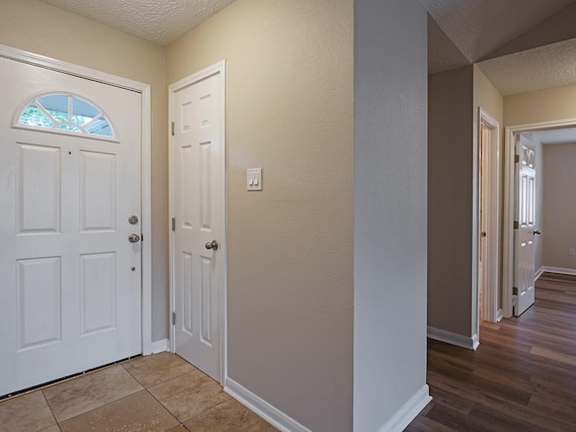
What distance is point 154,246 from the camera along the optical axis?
2608mm

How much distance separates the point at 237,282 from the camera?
6.62 feet

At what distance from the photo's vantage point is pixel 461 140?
8.96ft

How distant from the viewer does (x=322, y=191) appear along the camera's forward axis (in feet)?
5.06

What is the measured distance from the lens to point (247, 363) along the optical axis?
1956mm

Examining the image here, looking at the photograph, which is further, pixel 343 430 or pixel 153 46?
pixel 153 46

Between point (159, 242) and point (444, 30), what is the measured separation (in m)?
2.61

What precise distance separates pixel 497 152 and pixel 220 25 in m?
2.88

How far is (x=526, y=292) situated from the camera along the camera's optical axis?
368 centimetres

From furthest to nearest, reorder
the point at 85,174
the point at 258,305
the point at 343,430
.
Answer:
the point at 85,174 > the point at 258,305 > the point at 343,430

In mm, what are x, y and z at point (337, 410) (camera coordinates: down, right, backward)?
(886, 226, -1480)

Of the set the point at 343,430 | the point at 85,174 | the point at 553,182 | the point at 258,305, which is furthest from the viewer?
the point at 553,182

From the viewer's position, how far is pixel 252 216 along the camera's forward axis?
1.91 m

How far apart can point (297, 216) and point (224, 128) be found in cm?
82

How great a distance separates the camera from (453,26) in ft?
7.14

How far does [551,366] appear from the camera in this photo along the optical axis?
240 centimetres

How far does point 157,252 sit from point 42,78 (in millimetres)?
1379

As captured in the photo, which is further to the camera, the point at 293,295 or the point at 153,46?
the point at 153,46

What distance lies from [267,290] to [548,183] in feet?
20.6

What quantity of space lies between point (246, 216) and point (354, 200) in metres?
0.75

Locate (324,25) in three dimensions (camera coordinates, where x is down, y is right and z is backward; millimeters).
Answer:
(-890, 171, -1518)

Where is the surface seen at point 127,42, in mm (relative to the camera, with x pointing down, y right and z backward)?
(-1283, -1192, -2437)
